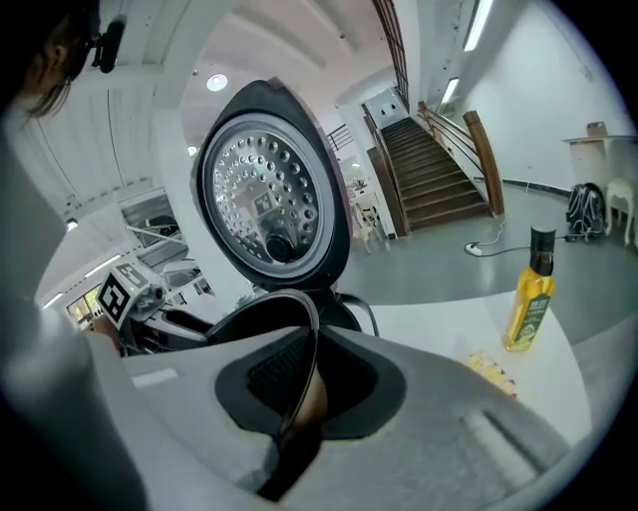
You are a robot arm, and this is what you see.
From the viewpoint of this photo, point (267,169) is 0.5 feet away.
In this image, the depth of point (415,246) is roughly 5.4 feet.
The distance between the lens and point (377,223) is 7.5 feet.
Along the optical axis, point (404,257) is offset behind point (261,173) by 4.6 feet.
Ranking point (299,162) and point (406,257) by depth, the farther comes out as point (406,257).
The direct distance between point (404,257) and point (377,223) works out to 2.9 feet.
